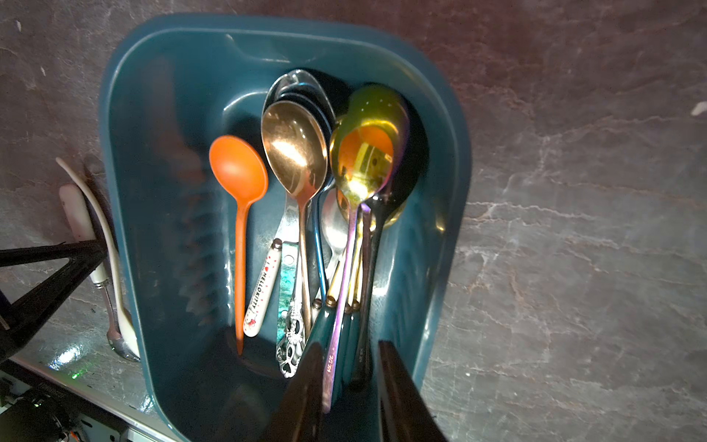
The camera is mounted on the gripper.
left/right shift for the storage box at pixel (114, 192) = 11.6 centimeters to the left
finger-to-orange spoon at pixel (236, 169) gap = 12.4 centimeters
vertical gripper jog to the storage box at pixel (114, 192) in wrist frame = 4.3 centimeters up
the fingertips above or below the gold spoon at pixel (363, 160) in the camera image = below
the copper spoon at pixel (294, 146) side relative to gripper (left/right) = left
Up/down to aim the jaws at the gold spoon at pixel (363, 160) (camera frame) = up
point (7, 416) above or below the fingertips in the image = below
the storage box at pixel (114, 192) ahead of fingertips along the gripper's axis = 5.0 centimeters
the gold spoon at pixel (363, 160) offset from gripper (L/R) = 0.6 centimeters to the right
